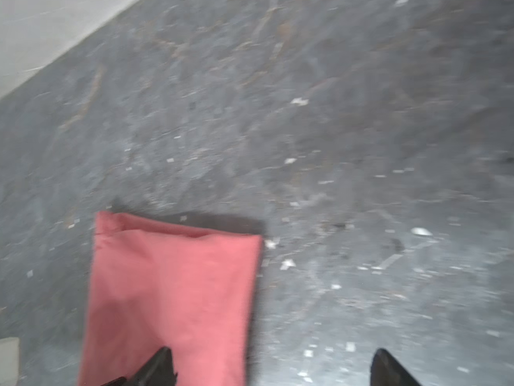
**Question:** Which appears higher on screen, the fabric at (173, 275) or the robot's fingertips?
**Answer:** The fabric at (173, 275).

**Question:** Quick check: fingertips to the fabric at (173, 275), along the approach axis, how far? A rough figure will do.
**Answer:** About 6 inches.

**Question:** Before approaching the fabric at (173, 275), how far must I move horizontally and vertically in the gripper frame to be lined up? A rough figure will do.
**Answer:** Left by 4 inches, down by 4 inches.

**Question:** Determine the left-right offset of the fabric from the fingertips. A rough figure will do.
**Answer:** Left by 4 inches.

